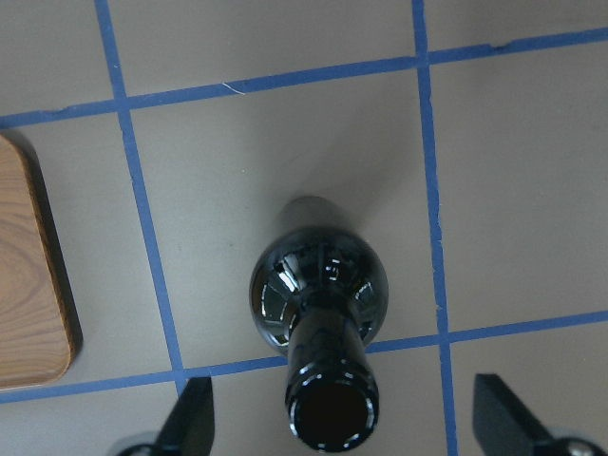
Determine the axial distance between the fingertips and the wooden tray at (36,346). It's 0.222 m.
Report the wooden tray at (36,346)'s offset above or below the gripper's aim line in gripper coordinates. It's 0.072 m down in the gripper's frame.
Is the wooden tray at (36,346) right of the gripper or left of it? Confirmed: left.
